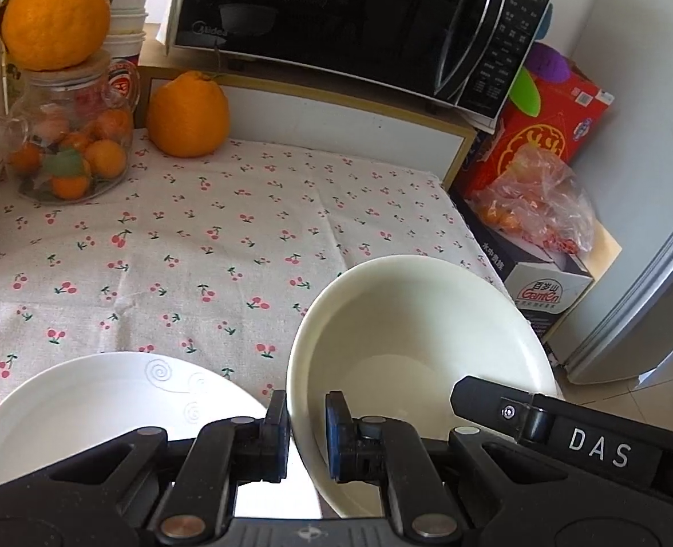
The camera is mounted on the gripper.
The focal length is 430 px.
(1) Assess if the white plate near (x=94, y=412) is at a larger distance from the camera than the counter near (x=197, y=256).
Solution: No
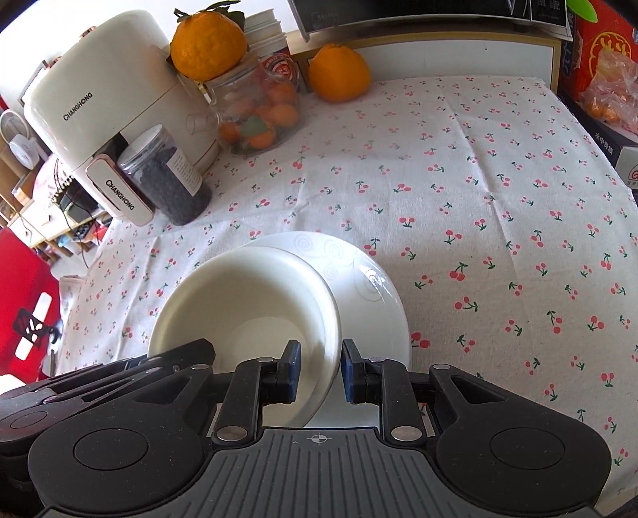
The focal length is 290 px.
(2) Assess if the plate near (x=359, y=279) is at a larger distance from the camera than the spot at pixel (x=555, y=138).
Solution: No
